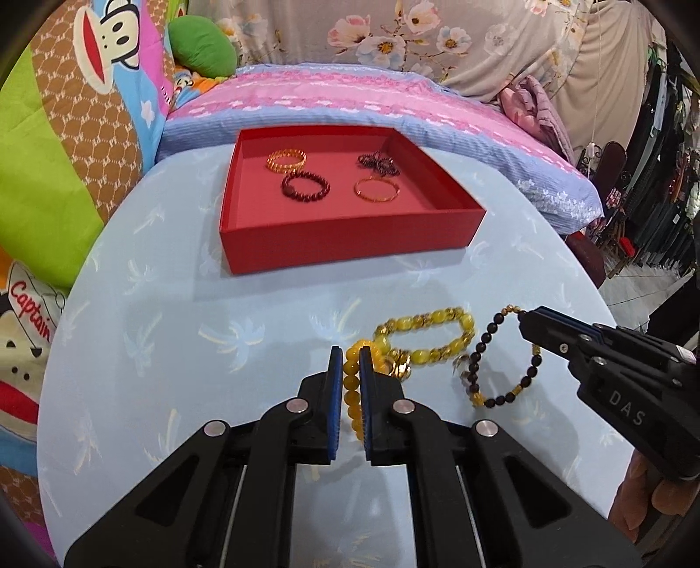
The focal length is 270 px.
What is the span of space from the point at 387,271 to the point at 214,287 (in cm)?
15.0

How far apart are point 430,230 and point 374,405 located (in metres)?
0.19

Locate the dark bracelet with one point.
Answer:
[504, 362]

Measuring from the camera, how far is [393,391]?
88 millimetres

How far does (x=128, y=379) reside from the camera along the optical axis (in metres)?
0.14

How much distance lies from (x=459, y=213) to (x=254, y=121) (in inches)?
16.07

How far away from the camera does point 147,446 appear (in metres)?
0.12

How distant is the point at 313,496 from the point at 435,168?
345mm

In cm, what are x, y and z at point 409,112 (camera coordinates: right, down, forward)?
(14.0, -40.1, 52.7)

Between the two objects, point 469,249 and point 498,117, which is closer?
point 469,249

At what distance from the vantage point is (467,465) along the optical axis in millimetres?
61

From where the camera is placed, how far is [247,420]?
14.4 cm

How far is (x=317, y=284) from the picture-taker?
218 mm

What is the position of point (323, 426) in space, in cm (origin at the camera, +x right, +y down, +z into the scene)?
(-0.8, 4.3, 7.3)

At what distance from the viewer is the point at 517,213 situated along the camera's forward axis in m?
0.35

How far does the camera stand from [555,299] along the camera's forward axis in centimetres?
24.3

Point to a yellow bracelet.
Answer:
(427, 337)

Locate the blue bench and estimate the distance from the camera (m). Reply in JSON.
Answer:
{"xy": [175, 348], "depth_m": 0.164}

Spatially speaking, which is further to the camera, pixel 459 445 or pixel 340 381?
pixel 340 381

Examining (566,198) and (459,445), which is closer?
(459,445)
